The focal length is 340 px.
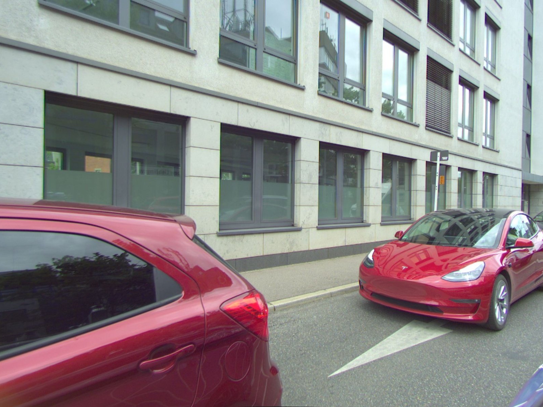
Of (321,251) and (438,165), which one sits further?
(438,165)

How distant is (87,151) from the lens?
514 cm

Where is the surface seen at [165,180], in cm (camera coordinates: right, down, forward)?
(-185, -39, 590)

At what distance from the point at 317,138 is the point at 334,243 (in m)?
2.52

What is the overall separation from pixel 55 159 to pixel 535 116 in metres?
29.4

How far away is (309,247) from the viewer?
7.78 metres

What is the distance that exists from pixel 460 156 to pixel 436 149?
2.77 meters

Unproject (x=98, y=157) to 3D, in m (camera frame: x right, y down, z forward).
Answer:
(-2.64, -0.68, 5.22)

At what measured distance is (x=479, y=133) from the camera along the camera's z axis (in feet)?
47.5

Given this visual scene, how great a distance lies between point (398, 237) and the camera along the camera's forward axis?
5.59m

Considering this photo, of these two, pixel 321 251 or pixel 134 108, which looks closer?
pixel 134 108

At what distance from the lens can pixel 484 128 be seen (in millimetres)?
14620

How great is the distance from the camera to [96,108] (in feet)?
16.9

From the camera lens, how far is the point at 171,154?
19.5ft

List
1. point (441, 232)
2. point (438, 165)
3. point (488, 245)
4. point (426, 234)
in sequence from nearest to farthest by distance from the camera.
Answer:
point (488, 245) < point (426, 234) < point (441, 232) < point (438, 165)

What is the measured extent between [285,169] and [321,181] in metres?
1.21

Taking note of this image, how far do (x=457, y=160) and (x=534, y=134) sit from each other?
16162mm

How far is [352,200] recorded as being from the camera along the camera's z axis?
915cm

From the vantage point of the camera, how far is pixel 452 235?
5.29 meters

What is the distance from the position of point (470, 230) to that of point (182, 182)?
5.65 metres

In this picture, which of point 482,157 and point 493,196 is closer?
point 482,157

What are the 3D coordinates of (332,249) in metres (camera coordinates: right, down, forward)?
(1.52, 1.11, 8.33)

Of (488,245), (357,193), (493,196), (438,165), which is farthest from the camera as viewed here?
(493,196)
